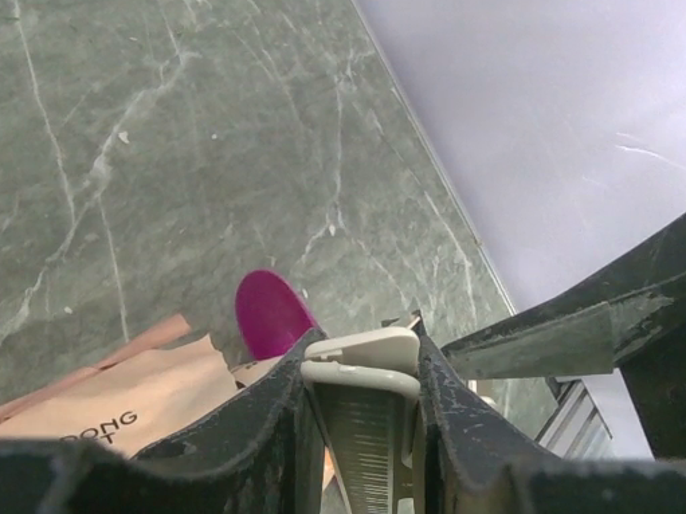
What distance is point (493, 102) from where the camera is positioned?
67.3cm

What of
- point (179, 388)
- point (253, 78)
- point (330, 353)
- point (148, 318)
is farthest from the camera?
point (253, 78)

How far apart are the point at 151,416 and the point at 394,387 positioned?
192mm

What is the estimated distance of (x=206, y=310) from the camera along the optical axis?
1.482 ft

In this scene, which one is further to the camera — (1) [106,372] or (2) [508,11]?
(2) [508,11]

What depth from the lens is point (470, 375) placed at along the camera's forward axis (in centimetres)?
17.7

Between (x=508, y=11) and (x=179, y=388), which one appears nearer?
(x=179, y=388)

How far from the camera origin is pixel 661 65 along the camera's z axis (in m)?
0.541

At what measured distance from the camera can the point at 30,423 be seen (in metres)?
0.269

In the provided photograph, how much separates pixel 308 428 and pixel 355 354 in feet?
0.084

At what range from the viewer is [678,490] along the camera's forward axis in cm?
3.0

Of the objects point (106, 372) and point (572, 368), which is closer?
point (572, 368)

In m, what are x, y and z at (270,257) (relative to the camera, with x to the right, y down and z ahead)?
(-0.060, 0.000, 0.503)

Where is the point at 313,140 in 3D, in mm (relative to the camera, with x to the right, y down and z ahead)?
(-27, -115, 579)

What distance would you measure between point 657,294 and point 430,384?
0.088 metres

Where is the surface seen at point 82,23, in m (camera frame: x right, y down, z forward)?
(-0.199, -0.179, 0.468)

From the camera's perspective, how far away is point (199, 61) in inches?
20.65

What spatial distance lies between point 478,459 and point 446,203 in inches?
24.77

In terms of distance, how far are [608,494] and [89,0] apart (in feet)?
1.770

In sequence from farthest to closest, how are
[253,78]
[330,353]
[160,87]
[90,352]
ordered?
[253,78] > [160,87] > [90,352] > [330,353]

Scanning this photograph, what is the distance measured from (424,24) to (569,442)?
53.7 centimetres

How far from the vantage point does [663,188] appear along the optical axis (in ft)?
1.900

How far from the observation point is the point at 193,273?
1.497ft
